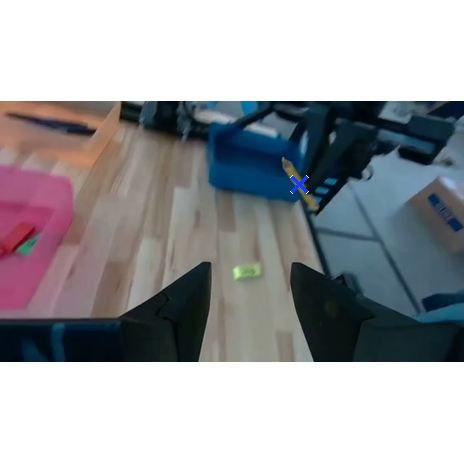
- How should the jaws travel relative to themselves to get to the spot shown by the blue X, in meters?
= 0.061 to the right, then 0.019 up, then 0.165 forward
